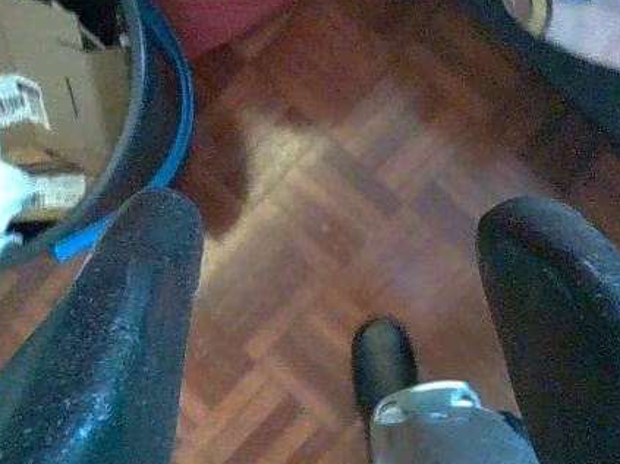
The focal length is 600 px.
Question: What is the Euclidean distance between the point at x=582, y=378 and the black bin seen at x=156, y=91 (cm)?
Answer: 44.5

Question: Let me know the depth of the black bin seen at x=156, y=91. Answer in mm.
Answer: 468

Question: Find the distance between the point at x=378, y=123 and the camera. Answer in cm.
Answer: 67.7

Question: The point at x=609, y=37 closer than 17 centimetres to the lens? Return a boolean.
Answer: false

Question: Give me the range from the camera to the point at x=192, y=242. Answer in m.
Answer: 0.094

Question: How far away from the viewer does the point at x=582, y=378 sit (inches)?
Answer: 2.8

